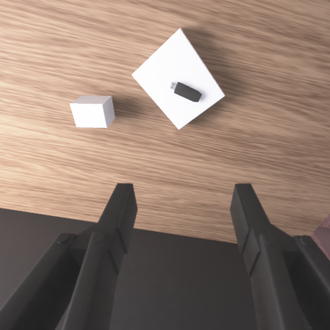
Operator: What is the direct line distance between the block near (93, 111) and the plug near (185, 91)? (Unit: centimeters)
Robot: 12 centimeters
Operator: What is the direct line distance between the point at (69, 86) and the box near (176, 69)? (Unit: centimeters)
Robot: 15 centimeters
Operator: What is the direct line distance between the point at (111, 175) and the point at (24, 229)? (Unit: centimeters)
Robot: 20 centimeters
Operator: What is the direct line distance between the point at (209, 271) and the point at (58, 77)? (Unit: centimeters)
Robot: 40 centimeters
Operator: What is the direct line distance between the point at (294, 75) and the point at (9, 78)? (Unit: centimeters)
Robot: 37 centimeters
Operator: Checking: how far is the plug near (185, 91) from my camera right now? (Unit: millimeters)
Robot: 246 millimeters
